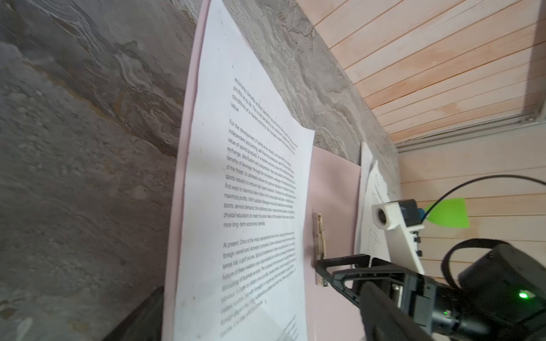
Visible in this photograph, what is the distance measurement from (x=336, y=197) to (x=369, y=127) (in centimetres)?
32.0

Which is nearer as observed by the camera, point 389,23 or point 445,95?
point 389,23

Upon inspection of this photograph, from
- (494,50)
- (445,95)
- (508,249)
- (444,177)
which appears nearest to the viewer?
(508,249)

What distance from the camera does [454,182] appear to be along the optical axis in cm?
76.3

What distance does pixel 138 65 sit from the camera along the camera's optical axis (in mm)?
171

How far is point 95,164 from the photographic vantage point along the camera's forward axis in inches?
5.52

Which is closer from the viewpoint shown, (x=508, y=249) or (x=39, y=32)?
(x=39, y=32)

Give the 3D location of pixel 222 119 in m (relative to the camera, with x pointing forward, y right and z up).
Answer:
(0.189, -0.045, 0.042)

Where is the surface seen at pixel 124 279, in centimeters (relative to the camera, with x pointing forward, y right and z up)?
(14.2, -10.3, -7.1)

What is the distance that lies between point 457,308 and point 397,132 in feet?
2.232

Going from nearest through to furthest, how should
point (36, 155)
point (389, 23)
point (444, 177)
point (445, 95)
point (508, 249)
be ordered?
point (36, 155)
point (508, 249)
point (389, 23)
point (445, 95)
point (444, 177)

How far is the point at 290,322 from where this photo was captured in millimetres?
238

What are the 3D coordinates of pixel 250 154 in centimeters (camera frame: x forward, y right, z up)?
(20.6, -2.2, 1.4)

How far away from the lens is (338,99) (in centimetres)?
47.9

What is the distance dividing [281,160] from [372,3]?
0.389 m

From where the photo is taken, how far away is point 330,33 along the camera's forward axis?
0.487m

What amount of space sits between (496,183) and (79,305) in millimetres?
1006

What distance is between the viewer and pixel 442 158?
802 mm

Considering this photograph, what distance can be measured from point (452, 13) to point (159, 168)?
0.607 m

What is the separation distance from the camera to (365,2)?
43.1 cm

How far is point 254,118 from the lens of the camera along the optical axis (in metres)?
0.221

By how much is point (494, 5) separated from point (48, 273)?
28.75 inches
